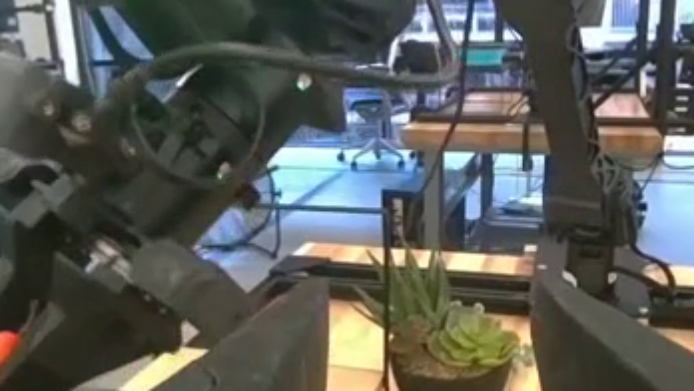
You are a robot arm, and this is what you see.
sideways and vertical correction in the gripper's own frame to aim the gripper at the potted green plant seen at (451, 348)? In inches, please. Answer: 1.7 inches right / 9.2 inches down
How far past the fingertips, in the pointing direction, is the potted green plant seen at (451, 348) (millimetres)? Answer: 341 millimetres
